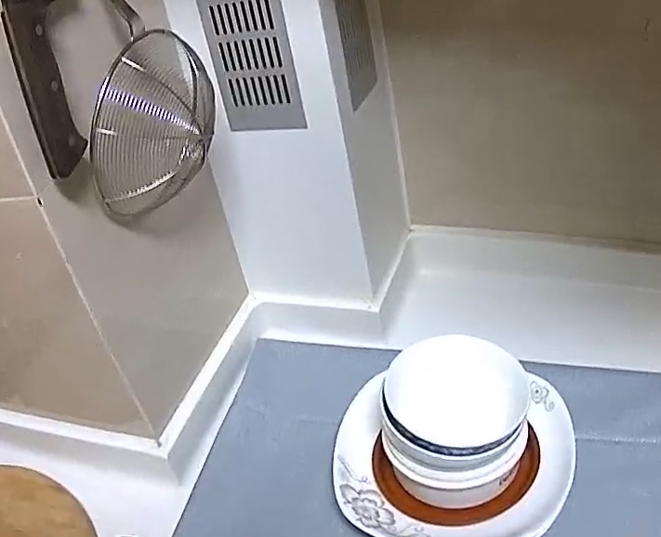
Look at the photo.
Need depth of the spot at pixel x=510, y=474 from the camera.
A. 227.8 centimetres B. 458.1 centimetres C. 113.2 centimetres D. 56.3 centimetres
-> D
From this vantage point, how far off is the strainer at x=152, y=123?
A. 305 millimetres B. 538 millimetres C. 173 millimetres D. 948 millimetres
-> B
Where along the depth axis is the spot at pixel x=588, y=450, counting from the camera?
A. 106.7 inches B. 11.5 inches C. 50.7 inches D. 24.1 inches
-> D
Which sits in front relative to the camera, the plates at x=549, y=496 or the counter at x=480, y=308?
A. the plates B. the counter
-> A
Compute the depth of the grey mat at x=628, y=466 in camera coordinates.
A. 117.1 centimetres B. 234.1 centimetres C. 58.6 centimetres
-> C
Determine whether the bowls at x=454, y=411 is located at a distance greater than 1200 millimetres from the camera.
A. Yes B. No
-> B
